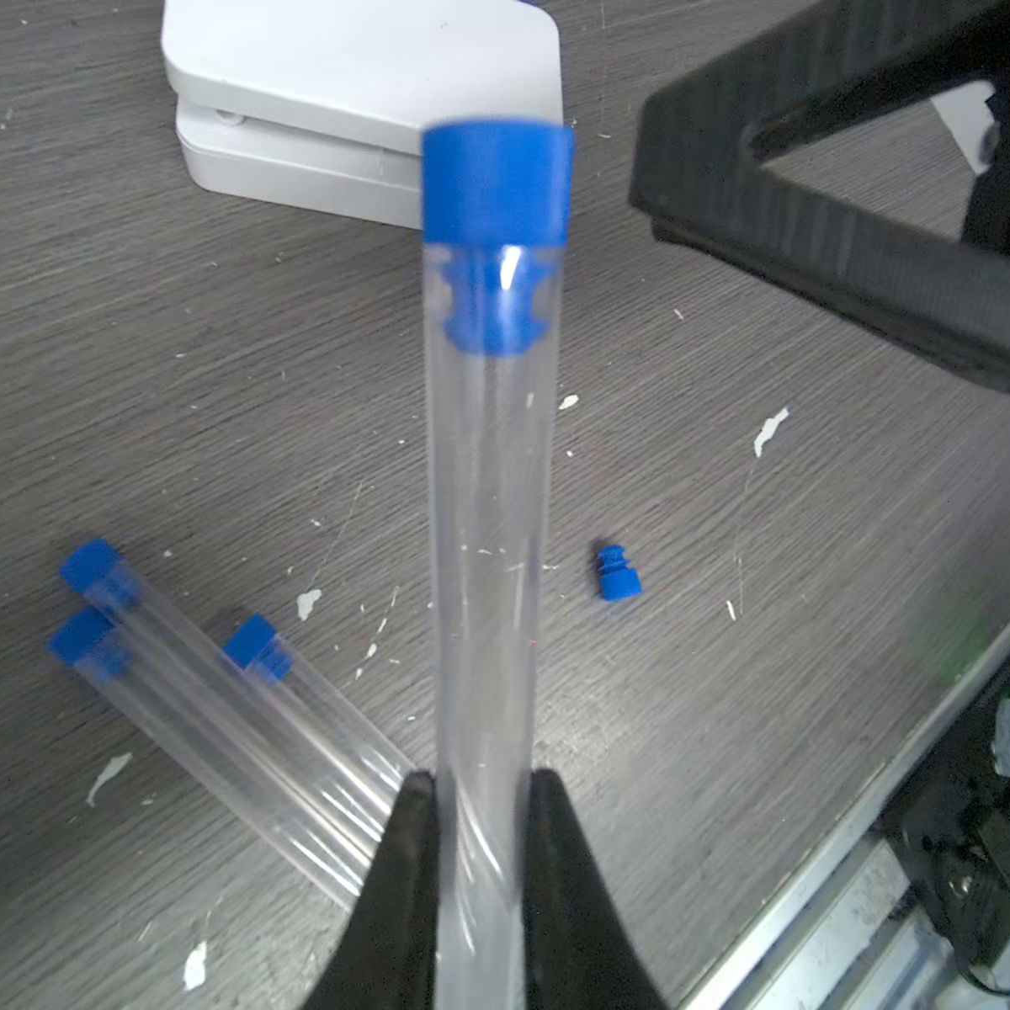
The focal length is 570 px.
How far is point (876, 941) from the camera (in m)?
0.24
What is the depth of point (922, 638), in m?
0.29
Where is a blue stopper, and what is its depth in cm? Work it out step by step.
Pixel: (82, 643)
Edges: (67, 622), (120, 675)
Size in pixels = sqrt((120 - 67)^2 + (675 - 622)^2) = 75 px
True size: about 2.2 cm
Distance = focal length * true size / size in pixels = 570 * 2.2 / 75 = 16.7 cm
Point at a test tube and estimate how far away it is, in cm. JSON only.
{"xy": [497, 166], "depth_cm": 6.1}
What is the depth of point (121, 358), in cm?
20.3
